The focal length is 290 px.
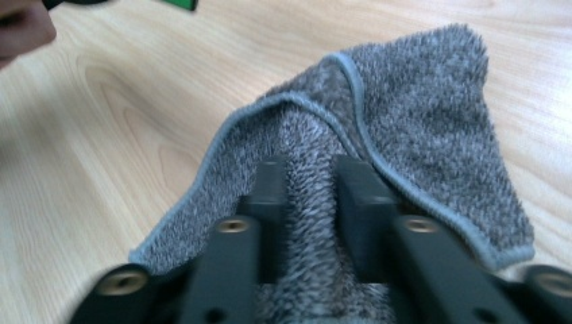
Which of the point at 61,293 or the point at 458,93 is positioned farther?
the point at 61,293

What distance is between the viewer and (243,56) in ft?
0.748

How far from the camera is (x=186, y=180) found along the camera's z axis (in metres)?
0.176

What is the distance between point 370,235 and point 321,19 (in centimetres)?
20.3

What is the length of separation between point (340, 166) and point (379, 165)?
1.17 inches

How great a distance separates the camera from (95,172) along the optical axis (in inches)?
7.75

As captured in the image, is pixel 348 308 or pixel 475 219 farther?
pixel 475 219

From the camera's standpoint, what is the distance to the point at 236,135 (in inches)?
5.53

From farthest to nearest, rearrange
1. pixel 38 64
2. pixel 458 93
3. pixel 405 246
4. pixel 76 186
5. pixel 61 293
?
pixel 38 64 > pixel 76 186 > pixel 61 293 > pixel 458 93 > pixel 405 246

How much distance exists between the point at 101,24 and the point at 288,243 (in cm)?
34.8

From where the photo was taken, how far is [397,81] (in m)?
0.124

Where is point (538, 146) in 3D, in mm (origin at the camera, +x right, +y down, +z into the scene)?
(122, -7, 140)

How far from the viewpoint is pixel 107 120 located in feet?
0.731

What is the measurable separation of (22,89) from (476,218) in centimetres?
37.3

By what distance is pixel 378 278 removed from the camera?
0.248 ft

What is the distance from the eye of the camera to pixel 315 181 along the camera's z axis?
9.3 cm

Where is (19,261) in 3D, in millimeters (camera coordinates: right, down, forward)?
(-157, 59, 172)

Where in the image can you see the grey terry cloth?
(406,114)
